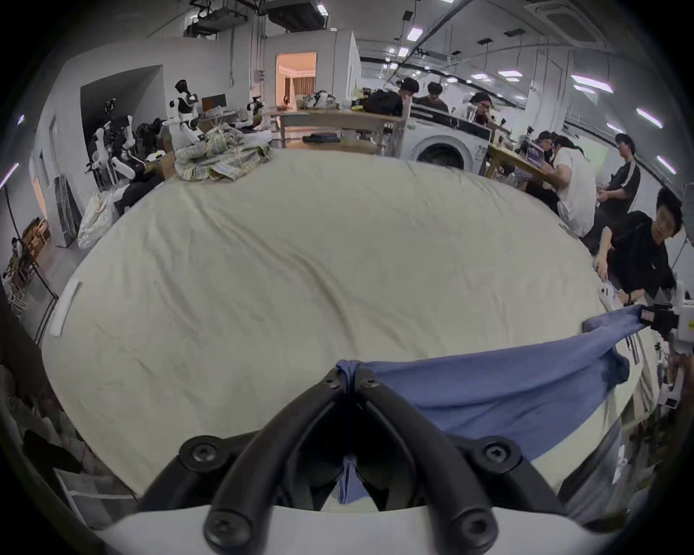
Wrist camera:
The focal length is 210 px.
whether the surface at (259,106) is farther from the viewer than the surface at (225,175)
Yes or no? yes
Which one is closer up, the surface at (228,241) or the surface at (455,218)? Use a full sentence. The surface at (228,241) and the surface at (455,218) differ in depth, and the closer of them is the surface at (228,241).
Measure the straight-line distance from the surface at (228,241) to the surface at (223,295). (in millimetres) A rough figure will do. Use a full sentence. The real-world distance between the surface at (228,241) and the surface at (223,295) is approximately 117 millimetres.
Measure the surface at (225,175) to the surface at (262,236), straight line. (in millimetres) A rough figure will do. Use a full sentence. The surface at (225,175) and the surface at (262,236) sit about 353 millimetres from each other.
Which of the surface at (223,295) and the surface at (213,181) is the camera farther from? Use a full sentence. Between the surface at (223,295) and the surface at (213,181), the object deeper in the scene is the surface at (213,181).
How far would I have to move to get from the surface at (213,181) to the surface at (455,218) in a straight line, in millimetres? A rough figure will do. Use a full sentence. A straight line from the surface at (213,181) to the surface at (455,218) would be 683 millimetres long.
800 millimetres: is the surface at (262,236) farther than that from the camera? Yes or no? no
